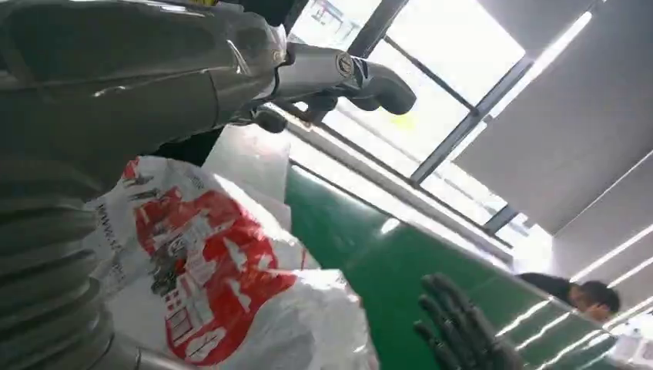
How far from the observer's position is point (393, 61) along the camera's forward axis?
290.2 cm

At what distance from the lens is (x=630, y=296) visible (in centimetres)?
367.0
